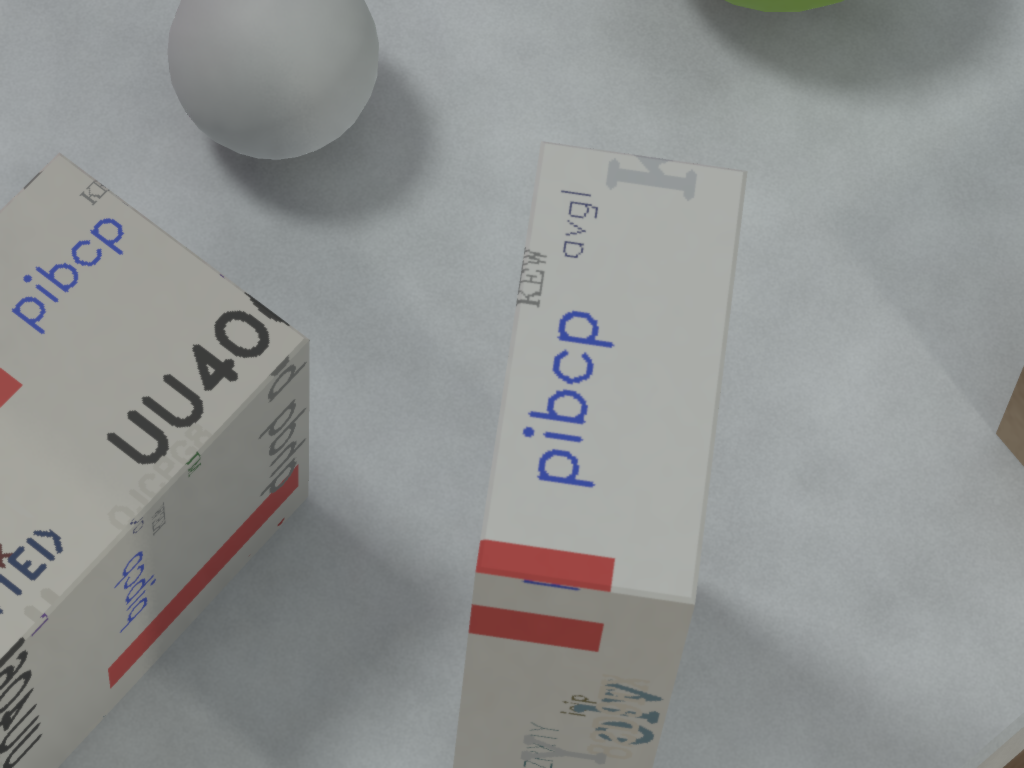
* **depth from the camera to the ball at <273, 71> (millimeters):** 773
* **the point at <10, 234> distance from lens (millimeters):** 712
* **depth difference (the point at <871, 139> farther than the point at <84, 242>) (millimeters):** 111
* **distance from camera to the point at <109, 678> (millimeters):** 734
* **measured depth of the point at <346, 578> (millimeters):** 766
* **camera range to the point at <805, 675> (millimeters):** 762
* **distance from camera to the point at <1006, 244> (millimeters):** 813
